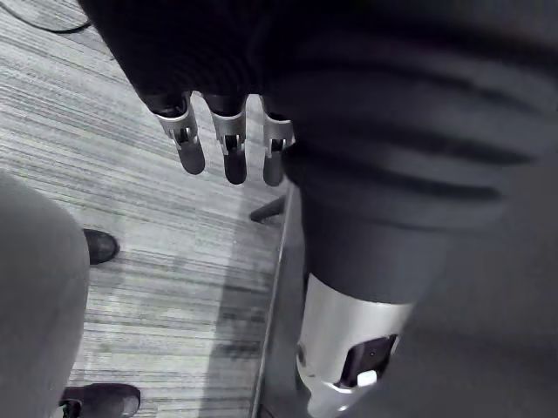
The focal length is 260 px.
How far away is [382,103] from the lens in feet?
0.160

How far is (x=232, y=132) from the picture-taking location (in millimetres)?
154

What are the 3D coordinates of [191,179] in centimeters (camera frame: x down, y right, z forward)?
(-8.6, -23.2, 63.7)

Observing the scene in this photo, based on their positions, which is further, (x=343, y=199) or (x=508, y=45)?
(x=343, y=199)

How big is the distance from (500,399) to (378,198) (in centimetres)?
16.6

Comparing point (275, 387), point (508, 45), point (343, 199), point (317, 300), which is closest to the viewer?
point (508, 45)

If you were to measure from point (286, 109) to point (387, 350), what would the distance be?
0.088 meters

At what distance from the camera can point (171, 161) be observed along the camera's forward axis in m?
0.620

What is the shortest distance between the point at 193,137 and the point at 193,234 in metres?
0.513

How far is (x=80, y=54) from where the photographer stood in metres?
0.554

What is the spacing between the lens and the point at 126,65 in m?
0.082

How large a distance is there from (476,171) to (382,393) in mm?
219

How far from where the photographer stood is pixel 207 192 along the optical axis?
65.3 cm

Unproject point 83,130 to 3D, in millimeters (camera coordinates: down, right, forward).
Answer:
(-177, -424, 547)

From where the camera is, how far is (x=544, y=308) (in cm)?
13.9

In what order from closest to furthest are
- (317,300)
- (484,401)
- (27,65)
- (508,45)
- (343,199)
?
1. (508,45)
2. (343,199)
3. (317,300)
4. (484,401)
5. (27,65)

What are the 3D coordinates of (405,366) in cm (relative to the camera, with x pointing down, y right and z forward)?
(11.4, 8.9, 19.8)

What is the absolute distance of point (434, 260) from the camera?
74 millimetres

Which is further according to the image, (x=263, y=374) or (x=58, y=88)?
(x=58, y=88)

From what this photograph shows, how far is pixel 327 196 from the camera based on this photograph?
69 mm

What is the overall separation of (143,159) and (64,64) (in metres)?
0.238

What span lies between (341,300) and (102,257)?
1.903 feet

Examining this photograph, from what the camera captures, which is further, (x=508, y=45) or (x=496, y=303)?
(x=496, y=303)
